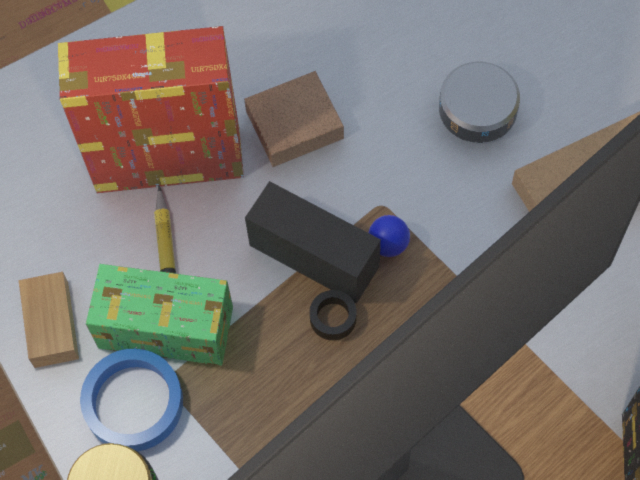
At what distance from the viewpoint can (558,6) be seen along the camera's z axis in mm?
1544

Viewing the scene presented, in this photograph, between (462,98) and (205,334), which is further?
(462,98)

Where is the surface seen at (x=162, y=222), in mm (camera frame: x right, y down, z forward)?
(-164, -18, 1429)

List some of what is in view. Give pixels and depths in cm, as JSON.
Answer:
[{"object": "block", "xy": [313, 241], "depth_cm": 135.7}]

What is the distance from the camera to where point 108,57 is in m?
1.29

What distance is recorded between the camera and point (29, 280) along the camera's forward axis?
1392 millimetres

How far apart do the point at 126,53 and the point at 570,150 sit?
1.546 ft

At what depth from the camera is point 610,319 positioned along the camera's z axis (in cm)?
139.2

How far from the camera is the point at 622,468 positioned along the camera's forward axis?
133.0 cm

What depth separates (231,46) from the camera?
5.026 ft

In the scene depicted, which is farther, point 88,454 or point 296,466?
point 88,454

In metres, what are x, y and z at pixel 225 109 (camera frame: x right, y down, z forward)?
(-0.091, -0.126, 1.327)

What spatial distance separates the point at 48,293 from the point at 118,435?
6.55 inches

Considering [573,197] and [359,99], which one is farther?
[359,99]

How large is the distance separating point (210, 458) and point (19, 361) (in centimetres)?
22.1

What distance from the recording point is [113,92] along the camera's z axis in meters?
1.28

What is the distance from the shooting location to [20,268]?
1.43 m

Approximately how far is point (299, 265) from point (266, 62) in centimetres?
25.7
